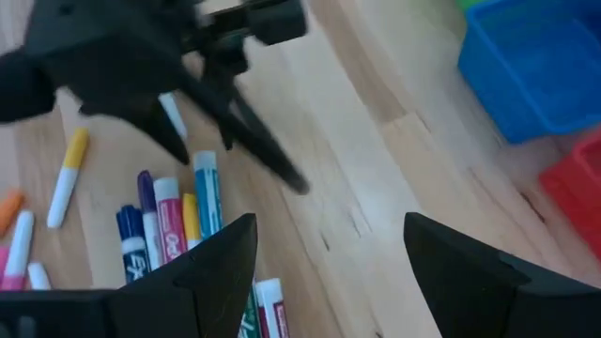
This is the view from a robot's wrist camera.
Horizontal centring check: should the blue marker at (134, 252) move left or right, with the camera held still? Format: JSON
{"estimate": "right"}

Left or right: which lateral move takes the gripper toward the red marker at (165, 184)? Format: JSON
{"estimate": "left"}

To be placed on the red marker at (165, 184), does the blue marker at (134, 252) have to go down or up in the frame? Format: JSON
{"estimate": "up"}

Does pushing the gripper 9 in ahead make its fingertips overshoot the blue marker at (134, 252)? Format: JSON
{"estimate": true}

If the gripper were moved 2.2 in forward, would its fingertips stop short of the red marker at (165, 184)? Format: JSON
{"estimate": true}

